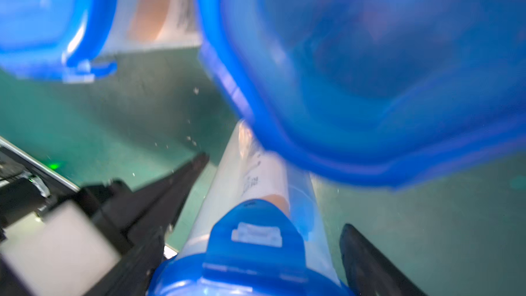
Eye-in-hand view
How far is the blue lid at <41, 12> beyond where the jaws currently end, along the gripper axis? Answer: about 12 mm
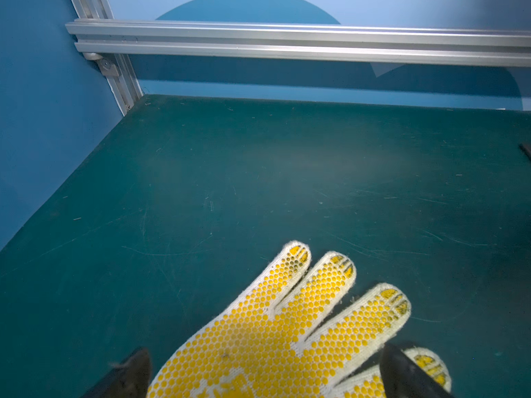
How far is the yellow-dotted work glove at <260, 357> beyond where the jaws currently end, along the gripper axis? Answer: about 31 mm
